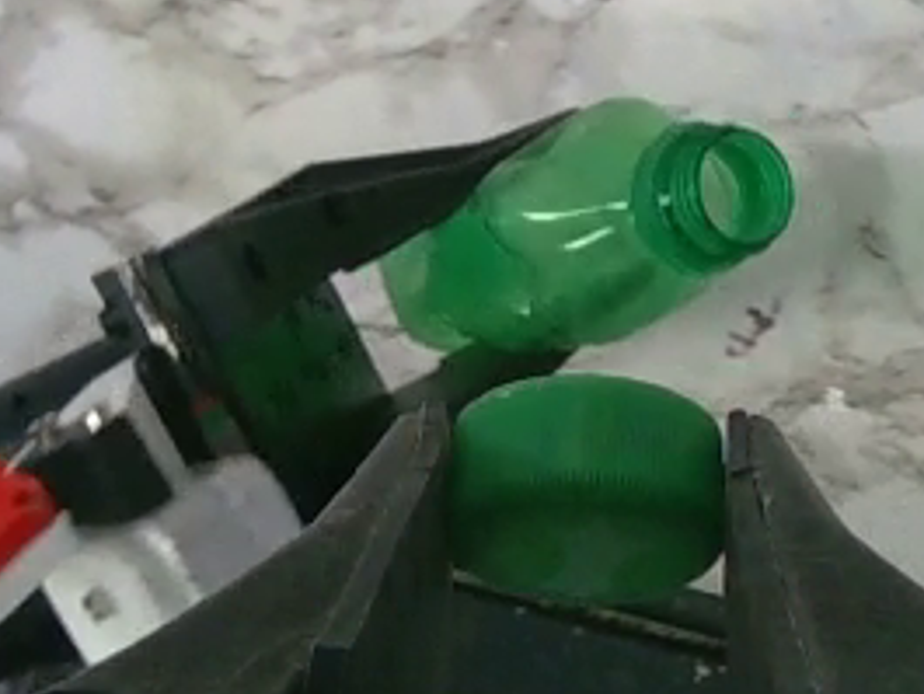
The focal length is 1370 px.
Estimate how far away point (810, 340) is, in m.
0.427
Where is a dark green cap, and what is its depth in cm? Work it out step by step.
Pixel: (580, 503)
Edge pixels: (587, 374), (587, 605)
Size in pixels = 605 − 374 = 231 px
Actual size ≈ 2.5 cm
Depth = focal length × actual size / size in pixels = 1370 × 2.5 / 231 = 14.8 cm
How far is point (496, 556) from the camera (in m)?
0.140
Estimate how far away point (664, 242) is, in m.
0.276
